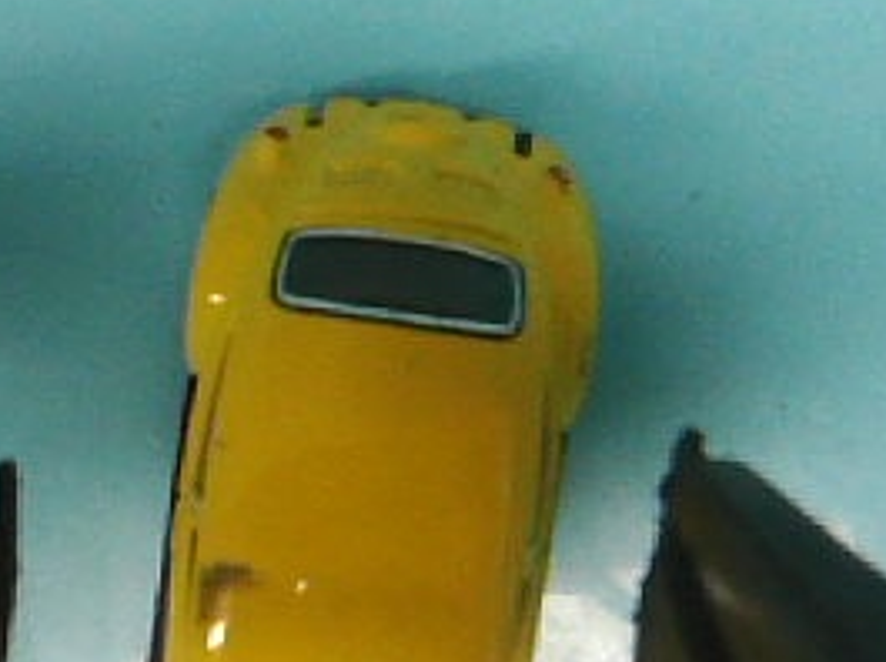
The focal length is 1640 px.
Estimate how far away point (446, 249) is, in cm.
17.0
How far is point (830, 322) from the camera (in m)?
0.201
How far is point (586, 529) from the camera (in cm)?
20.2
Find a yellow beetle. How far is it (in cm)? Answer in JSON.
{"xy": [392, 292], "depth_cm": 16.8}
